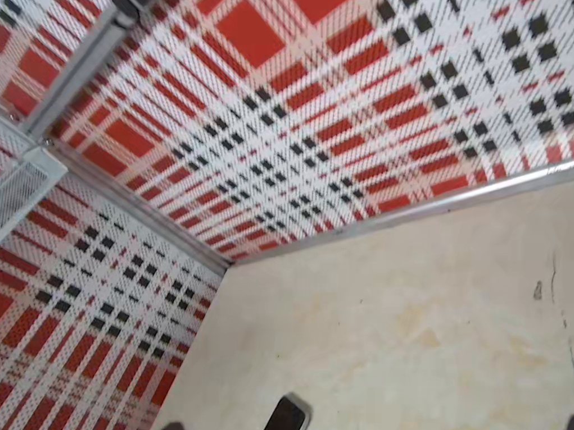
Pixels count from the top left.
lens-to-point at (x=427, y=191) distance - 63 centimetres
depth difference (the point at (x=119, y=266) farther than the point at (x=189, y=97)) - 25 centimetres
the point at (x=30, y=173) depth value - 80 centimetres
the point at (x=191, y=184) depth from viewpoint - 84 centimetres
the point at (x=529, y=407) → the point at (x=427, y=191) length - 38 centimetres
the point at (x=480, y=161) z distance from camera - 54 centimetres
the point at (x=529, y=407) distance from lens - 31 centimetres
